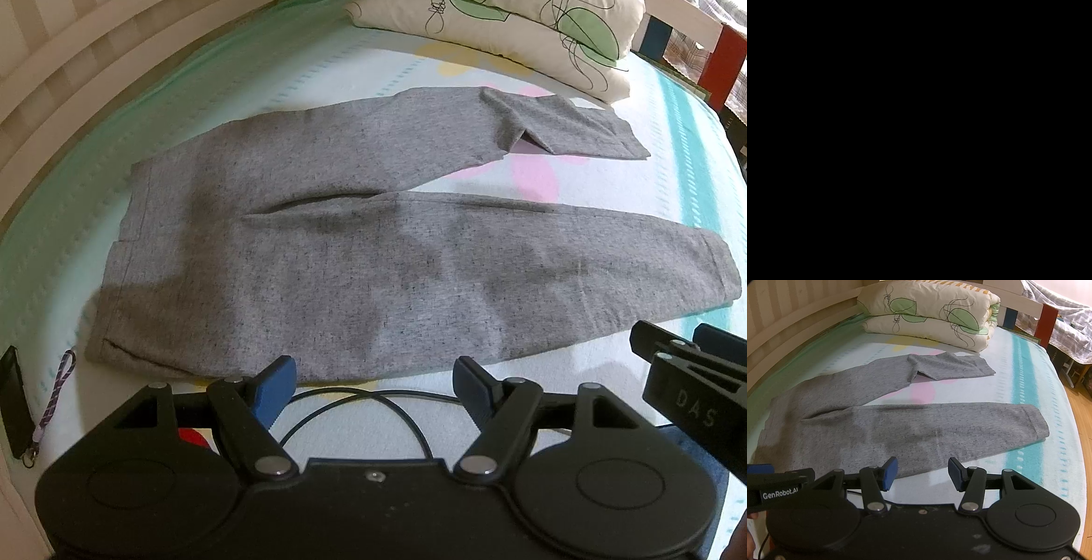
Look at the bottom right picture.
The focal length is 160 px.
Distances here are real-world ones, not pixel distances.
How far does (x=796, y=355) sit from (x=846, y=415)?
2.258 ft

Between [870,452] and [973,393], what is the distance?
34.1 centimetres

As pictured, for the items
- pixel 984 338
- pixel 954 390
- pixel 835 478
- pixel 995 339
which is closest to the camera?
pixel 835 478

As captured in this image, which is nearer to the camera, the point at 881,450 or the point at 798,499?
the point at 798,499

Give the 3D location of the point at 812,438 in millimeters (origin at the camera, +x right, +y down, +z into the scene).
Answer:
(-290, 39, 341)

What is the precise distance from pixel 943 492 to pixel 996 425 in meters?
0.23

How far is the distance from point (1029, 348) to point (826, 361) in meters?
1.10

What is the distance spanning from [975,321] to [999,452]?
529 mm

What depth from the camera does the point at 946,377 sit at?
1.671ft

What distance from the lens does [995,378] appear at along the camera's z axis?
1.738ft

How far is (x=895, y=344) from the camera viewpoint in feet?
2.17

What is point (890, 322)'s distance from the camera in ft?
2.19

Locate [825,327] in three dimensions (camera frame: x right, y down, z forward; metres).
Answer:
(-0.622, -0.612, 0.725)

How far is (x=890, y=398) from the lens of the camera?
17.41 inches

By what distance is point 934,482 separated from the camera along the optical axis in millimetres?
314

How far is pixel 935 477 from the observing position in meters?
0.32

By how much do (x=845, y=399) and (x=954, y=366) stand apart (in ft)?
1.26

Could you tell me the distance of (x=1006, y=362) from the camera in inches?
24.00

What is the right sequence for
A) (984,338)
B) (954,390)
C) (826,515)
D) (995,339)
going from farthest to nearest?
(995,339)
(984,338)
(954,390)
(826,515)

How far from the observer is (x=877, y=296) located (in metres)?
0.56

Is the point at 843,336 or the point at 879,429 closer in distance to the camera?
the point at 879,429

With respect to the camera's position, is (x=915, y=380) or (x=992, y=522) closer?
(x=992, y=522)

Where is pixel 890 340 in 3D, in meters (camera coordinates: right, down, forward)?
(-0.162, -0.411, 0.693)
